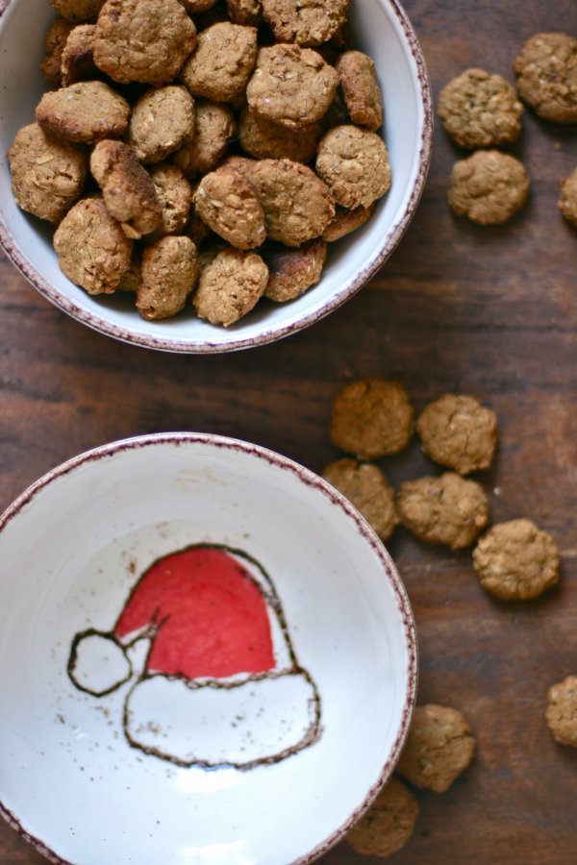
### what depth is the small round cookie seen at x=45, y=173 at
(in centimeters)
approx. 44.8 centimetres

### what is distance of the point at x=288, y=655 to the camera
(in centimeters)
approx. 51.6 centimetres

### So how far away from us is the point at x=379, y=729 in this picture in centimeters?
approx. 48.2 centimetres

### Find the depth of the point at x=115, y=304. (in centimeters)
approx. 46.4 centimetres

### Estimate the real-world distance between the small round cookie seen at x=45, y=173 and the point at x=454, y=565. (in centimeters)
approx. 21.5 centimetres

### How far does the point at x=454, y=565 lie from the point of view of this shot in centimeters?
approx. 52.2 centimetres

